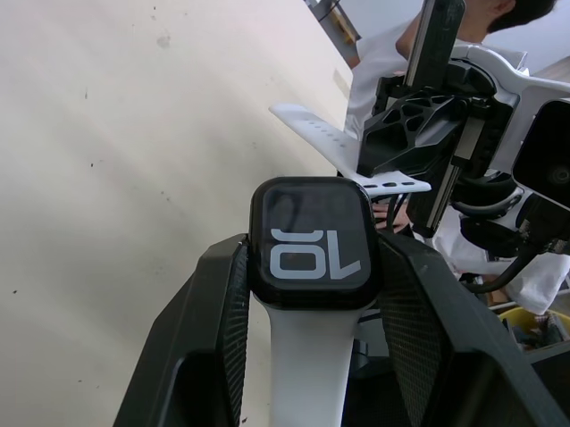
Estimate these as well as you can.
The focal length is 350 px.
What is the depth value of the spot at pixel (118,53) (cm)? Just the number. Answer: 20.4
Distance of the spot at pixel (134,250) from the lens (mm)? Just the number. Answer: 165
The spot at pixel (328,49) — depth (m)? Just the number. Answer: 0.518
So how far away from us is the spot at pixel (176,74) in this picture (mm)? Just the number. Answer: 235
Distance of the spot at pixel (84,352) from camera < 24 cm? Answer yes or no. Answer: Yes
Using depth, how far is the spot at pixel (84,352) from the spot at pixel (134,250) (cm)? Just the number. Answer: 4.8
